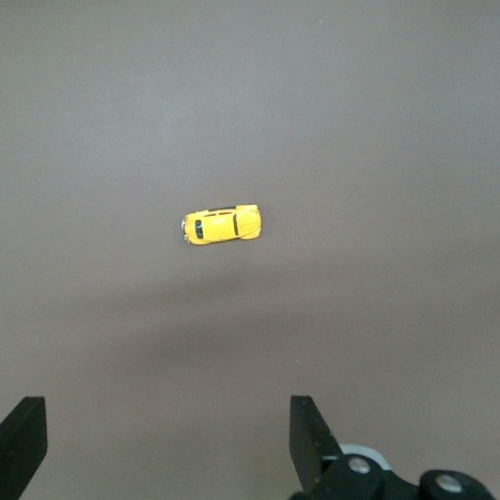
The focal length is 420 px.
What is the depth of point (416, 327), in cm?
61.6
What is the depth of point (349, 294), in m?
0.61
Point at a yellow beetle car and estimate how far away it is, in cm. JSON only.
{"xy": [233, 222], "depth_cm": 56.0}
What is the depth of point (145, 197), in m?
0.58
